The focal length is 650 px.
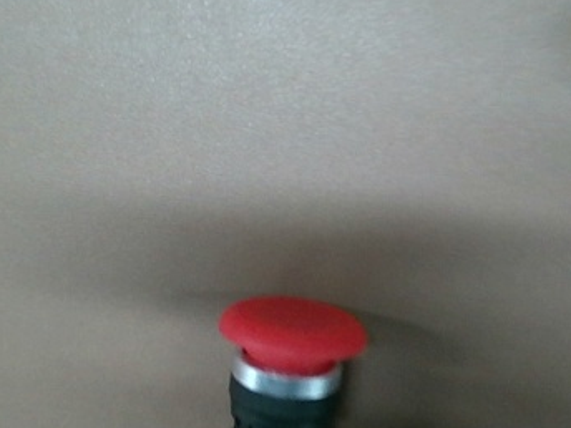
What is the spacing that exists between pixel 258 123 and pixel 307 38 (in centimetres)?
2.6

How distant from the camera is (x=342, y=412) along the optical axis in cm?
18.9

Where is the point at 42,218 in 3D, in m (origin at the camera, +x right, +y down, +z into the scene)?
(-0.069, 0.001, 0.185)

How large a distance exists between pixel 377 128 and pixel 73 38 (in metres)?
0.09

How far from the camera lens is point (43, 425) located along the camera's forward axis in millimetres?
195

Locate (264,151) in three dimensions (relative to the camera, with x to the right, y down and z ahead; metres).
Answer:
(-0.006, -0.017, 0.180)

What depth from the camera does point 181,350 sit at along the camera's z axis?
7.46 inches

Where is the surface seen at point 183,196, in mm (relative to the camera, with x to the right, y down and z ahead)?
(-29, -5, 183)

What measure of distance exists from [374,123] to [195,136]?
1.94 inches

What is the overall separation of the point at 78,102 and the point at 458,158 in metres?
0.10

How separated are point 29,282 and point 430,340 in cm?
11.8

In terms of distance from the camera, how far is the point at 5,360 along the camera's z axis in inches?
7.56

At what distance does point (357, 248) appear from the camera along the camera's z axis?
18.3 cm

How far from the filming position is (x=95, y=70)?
7.05 inches

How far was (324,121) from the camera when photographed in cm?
17.9

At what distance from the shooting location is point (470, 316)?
0.18m

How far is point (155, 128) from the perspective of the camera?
18.1cm

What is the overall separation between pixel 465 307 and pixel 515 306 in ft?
0.05
